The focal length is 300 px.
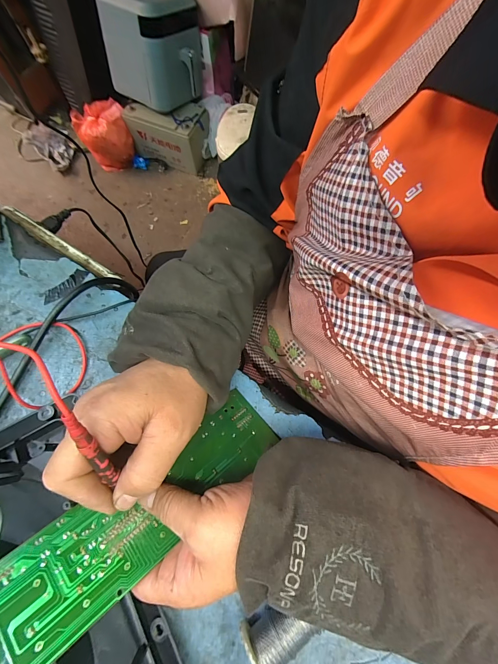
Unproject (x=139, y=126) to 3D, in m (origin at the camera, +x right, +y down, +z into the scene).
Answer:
(-0.499, -0.934, 1.356)

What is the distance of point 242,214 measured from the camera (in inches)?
12.44

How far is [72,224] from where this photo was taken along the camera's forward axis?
1.361m

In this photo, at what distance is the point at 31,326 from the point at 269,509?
30.7 cm

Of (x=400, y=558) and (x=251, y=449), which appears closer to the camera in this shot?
(x=400, y=558)

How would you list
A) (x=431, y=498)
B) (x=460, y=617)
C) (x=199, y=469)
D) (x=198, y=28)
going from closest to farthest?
1. (x=460, y=617)
2. (x=431, y=498)
3. (x=199, y=469)
4. (x=198, y=28)

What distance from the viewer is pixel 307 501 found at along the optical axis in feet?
0.627

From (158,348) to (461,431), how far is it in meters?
0.200

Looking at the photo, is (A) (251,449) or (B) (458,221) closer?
(B) (458,221)

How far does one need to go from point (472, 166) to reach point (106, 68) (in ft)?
5.556

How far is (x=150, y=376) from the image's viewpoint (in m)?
0.214

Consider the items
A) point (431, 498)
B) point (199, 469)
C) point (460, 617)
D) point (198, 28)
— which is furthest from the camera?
point (198, 28)

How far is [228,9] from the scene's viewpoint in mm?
1215

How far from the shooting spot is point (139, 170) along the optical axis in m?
1.494

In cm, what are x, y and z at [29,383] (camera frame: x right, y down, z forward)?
(-22.7, 5.3, 30.9)

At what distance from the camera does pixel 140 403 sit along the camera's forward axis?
19.8 centimetres

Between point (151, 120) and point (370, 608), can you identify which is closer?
point (370, 608)

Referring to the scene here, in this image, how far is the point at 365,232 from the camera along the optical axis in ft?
0.587

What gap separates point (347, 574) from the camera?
0.576 feet

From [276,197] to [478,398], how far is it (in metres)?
0.235

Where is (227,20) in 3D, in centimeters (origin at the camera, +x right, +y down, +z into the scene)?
(-9.1, -131.6, 125.9)

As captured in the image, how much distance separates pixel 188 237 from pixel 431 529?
139.2cm

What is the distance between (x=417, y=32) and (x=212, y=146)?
151.1cm
